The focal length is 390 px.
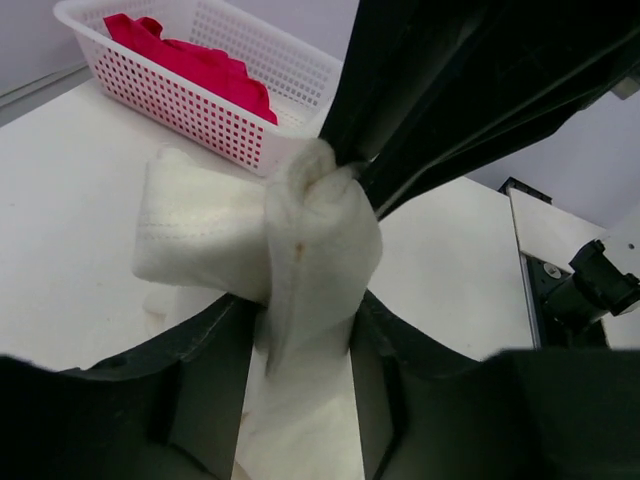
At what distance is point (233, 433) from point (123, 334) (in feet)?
0.90

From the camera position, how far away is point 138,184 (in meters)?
0.46

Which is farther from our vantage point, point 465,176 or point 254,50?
point 465,176

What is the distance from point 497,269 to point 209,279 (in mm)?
548

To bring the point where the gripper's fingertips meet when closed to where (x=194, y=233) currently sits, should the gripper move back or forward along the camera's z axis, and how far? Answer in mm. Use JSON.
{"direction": "back", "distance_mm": 57}

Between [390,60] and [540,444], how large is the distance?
0.07 metres

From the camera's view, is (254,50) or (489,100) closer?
(489,100)

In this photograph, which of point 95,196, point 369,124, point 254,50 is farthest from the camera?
point 254,50

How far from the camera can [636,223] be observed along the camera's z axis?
0.40 meters

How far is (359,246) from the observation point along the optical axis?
0.299ft

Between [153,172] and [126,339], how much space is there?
11.27 inches

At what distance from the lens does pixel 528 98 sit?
6.7cm

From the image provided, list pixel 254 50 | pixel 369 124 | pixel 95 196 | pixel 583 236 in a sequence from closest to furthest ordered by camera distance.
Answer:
pixel 369 124, pixel 95 196, pixel 254 50, pixel 583 236

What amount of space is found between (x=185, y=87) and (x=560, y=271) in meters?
0.60

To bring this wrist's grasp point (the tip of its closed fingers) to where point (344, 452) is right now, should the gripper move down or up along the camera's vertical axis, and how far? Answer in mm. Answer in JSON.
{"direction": "down", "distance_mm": 151}

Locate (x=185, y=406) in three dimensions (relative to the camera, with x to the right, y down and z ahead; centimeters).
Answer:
(-2.3, 2.8, 6.8)

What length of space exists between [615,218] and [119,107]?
2.902 ft

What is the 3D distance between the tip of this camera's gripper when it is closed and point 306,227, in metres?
0.07

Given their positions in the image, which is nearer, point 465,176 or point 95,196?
point 95,196

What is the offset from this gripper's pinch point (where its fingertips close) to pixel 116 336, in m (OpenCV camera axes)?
(-0.168, 0.062, 0.188)

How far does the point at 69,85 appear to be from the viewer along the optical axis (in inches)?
21.61

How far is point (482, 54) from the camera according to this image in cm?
6.7

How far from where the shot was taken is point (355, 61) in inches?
3.28

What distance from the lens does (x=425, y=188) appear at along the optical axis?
11.5 centimetres

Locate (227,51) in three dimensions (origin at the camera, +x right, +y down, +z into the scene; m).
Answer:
(-0.150, -0.330, 0.659)

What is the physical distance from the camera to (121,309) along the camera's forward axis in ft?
1.16

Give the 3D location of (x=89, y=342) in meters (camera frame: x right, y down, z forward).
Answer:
(-0.191, 0.081, 0.326)
